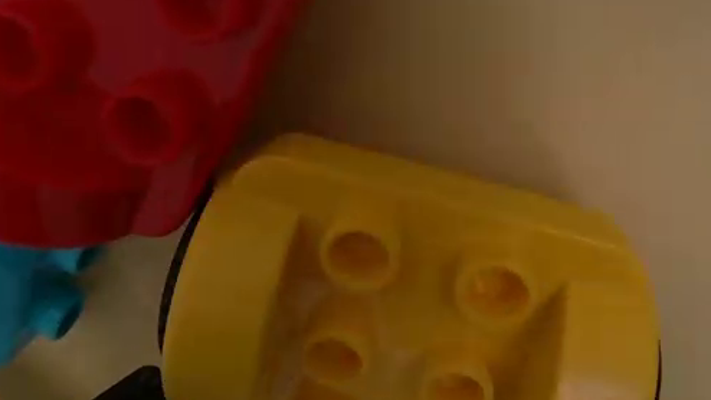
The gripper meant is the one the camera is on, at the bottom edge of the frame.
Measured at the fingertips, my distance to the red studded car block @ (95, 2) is 71mm.
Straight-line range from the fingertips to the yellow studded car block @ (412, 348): 30mm.
